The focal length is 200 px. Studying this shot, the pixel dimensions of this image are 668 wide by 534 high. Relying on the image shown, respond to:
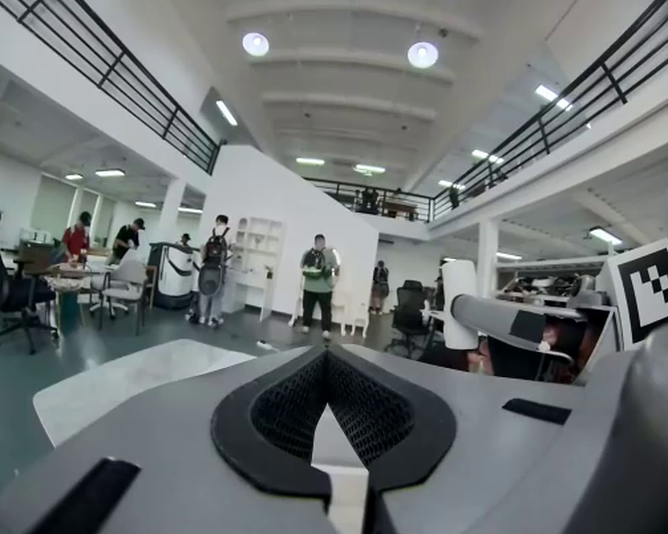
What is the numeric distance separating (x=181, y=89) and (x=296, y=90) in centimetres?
318.0

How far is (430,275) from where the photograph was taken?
5.845m

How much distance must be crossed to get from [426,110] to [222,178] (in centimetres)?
566.1

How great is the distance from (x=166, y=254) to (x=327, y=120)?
18.744 feet

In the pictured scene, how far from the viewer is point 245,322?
2907 millimetres

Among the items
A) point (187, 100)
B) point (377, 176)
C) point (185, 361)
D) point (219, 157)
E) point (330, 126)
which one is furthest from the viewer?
point (377, 176)

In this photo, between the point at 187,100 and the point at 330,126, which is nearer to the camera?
the point at 187,100

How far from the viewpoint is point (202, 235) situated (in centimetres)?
354.2

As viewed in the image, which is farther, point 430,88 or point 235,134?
point 235,134

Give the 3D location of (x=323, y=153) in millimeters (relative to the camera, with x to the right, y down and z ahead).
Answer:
(-367, -4348, 6939)

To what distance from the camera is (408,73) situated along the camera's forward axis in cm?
337.1

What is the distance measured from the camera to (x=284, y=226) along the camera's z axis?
357.9 cm

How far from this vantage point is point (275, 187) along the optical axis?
358.5cm

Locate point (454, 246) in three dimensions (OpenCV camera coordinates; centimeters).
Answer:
(372.9, -57.3, 570.6)

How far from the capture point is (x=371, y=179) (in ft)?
26.078

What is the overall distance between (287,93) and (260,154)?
265.2cm

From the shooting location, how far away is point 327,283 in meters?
3.124
